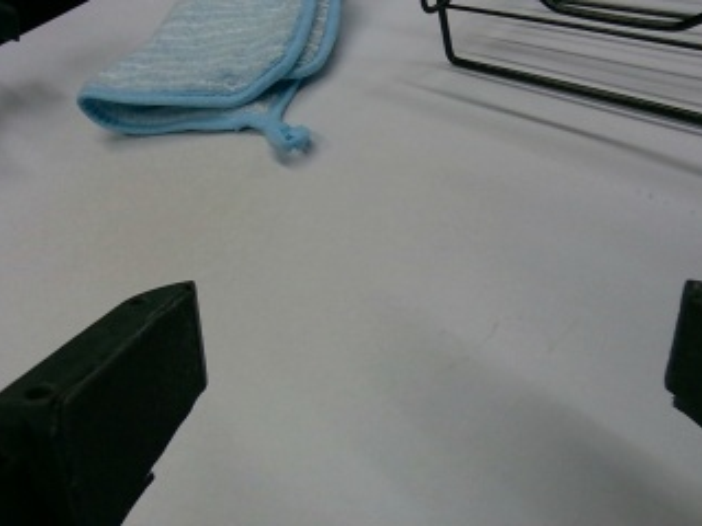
1. Camera-to-cloth located at (211, 58) range?
30.4cm
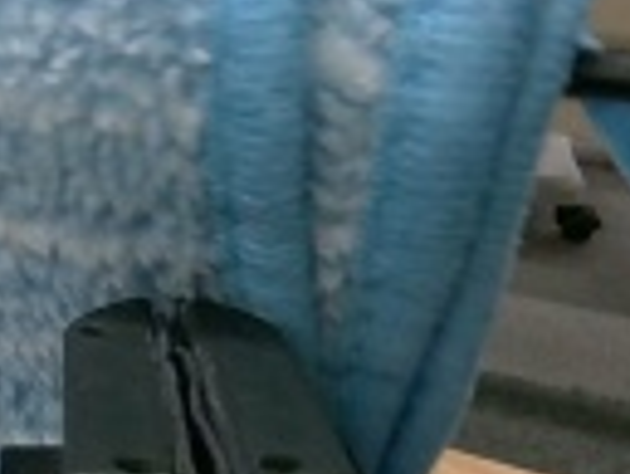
2. Camera-to-spot at pixel (598, 300) range?
168.8cm
